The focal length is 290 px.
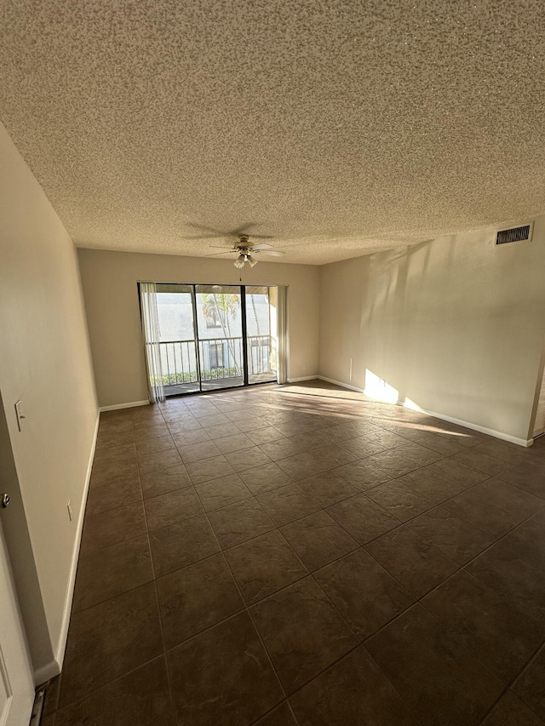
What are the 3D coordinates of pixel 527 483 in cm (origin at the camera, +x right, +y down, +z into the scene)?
(223, 106, 255)

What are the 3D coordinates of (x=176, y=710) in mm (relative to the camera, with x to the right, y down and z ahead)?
(-374, 1356, 1142)

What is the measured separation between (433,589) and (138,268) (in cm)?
496

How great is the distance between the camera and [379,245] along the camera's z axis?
4.16 metres

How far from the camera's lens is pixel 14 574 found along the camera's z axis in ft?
3.69

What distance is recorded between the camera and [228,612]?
4.99 ft

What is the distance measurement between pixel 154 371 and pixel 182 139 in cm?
388

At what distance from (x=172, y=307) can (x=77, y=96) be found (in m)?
4.29

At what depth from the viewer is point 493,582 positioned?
1659mm

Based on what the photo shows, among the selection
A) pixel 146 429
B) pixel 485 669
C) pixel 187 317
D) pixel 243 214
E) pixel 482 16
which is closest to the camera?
pixel 482 16

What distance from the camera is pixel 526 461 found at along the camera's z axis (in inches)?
114

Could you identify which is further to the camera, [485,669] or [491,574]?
[491,574]

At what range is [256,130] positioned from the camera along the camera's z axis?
1.47 meters

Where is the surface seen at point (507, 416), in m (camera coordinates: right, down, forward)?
(2.67, 0.61, 3.32)

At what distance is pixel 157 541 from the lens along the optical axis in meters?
1.99

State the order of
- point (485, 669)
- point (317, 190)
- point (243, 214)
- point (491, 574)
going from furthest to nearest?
point (243, 214) → point (317, 190) → point (491, 574) → point (485, 669)

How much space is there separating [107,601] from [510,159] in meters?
3.45

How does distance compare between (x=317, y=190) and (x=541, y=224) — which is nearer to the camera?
(x=317, y=190)

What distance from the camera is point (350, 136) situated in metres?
1.54

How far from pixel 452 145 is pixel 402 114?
0.48 metres

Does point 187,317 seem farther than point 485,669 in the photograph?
Yes

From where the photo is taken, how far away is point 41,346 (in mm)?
1659

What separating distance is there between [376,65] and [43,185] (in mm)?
2207
